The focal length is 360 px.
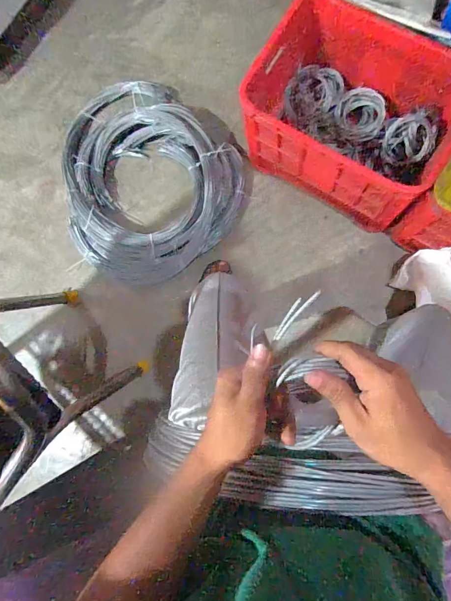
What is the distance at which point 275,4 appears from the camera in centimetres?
132.9

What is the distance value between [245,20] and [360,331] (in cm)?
118.1

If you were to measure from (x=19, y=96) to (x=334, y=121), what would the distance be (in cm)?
112.6

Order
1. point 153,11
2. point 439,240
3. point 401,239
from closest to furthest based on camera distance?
point 439,240 → point 401,239 → point 153,11

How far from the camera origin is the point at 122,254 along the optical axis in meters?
1.208

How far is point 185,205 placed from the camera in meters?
1.237

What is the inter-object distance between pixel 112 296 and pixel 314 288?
0.677 metres

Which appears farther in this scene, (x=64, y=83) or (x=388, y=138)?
(x=64, y=83)

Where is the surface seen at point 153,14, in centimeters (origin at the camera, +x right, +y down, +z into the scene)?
(-27.2, -108.3, 138.2)

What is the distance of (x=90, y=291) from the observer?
1234 mm

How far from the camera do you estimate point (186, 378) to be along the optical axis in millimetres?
541

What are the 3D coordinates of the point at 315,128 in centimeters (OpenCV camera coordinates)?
(29.2, -55.6, 115.6)

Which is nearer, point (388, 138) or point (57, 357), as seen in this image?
point (388, 138)

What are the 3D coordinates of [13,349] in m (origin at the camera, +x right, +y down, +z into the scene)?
(-0.717, 0.168, 1.232)

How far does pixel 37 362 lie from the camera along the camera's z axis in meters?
1.270

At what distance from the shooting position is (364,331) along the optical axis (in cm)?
103.1

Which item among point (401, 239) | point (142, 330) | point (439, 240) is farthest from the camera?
point (142, 330)

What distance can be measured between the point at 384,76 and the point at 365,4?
7.32 inches

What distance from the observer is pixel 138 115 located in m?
1.220

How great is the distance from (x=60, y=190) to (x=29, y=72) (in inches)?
17.94

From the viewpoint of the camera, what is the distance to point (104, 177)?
1260mm

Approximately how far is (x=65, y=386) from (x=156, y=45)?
51.88 inches

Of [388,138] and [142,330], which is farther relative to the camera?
[142,330]
